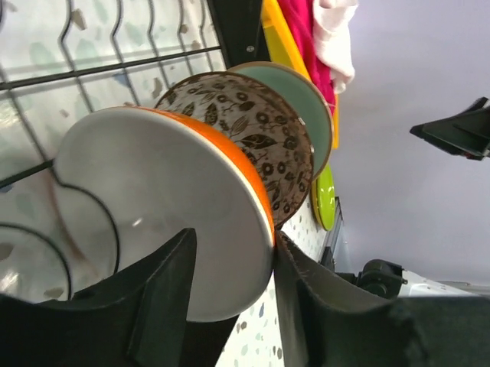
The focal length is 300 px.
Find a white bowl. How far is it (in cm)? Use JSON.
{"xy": [164, 181], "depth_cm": 14.2}
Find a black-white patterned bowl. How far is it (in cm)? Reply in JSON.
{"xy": [225, 99], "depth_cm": 21.7}
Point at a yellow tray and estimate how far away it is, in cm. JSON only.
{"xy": [281, 45], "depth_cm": 38.9}
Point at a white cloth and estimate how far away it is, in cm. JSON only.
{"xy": [332, 14], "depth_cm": 42.1}
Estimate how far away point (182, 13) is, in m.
0.283
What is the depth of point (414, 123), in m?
0.688
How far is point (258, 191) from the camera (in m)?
0.126
